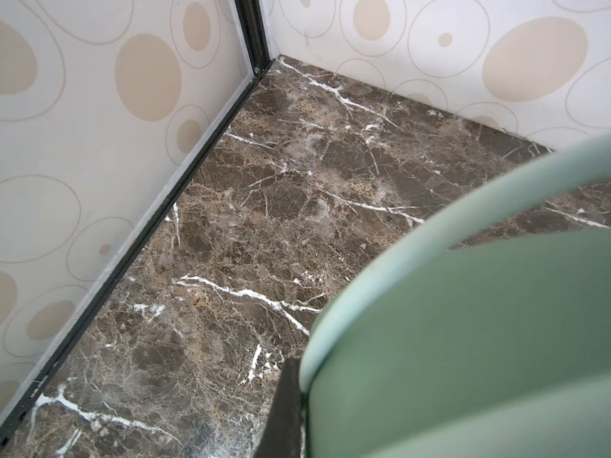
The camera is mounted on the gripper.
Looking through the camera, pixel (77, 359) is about 13 in away.
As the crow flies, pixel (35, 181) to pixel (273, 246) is 11 in.
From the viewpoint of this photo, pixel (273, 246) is 15 in away.
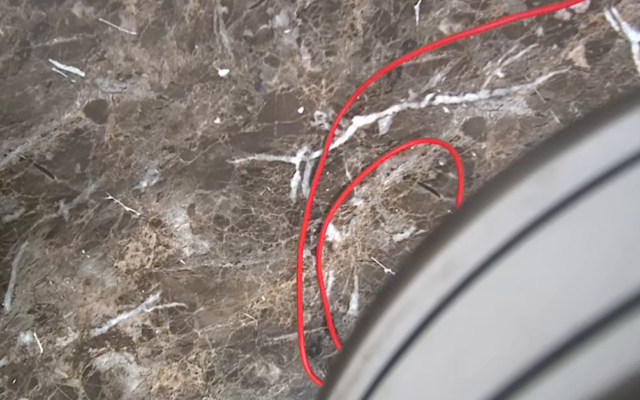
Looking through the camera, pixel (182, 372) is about 10 in away.
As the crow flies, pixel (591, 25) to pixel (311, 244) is 9 in.
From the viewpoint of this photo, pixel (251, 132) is 11 in away.
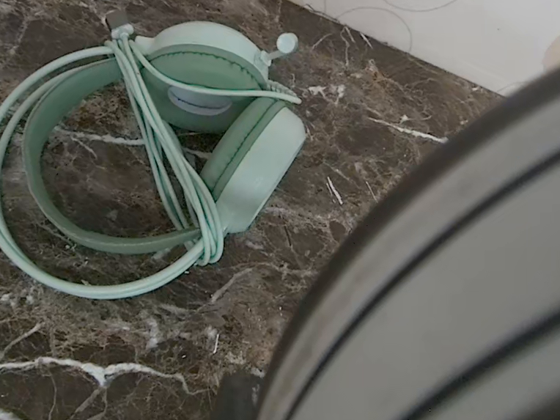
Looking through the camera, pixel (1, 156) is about 14 in away.
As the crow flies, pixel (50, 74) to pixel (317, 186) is 10 in.
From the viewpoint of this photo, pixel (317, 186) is 18 in away.
